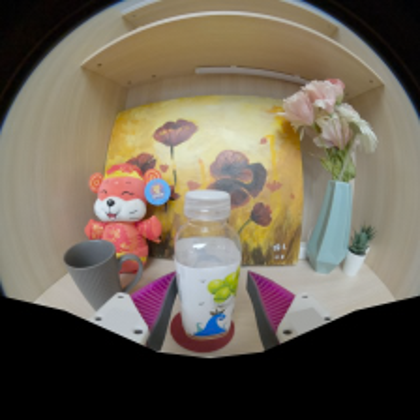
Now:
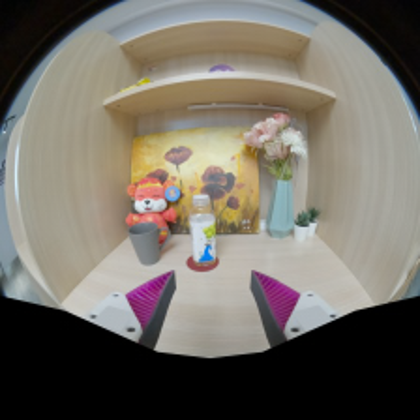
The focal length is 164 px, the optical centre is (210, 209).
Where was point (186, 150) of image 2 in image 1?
[188, 125]
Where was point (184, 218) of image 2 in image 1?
[175, 237]
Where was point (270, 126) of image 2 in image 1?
[330, 88]
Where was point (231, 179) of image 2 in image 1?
[260, 173]
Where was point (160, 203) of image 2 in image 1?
[133, 206]
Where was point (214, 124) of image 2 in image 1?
[233, 95]
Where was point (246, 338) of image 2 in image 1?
out of view
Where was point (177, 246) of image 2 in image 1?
hidden
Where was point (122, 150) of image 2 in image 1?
[97, 126]
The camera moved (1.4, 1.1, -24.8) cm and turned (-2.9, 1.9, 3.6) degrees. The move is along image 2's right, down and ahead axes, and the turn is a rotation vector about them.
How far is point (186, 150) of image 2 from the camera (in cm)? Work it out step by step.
Match in image 1: (188, 125)
Lens distortion: too large to triangulate
Depth: about 58.0 cm
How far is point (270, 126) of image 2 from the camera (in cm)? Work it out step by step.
Match in image 1: (330, 88)
Lens distortion: too large to triangulate
Depth: about 39.8 cm
